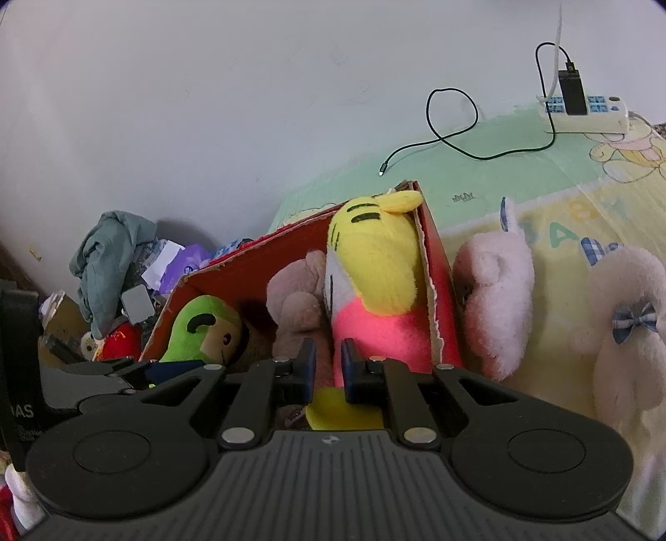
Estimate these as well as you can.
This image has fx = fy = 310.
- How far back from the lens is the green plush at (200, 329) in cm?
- 27.8 cm
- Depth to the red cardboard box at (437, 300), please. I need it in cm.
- 15.2 cm
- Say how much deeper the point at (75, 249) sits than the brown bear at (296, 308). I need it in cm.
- 81.3 cm
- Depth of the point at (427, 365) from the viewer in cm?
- 13.0 cm
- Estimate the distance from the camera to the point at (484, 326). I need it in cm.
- 17.6 cm
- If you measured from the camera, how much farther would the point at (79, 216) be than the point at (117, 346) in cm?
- 28.0 cm
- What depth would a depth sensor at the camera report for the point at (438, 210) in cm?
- 40.3 cm
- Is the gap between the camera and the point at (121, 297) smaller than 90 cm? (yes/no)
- yes
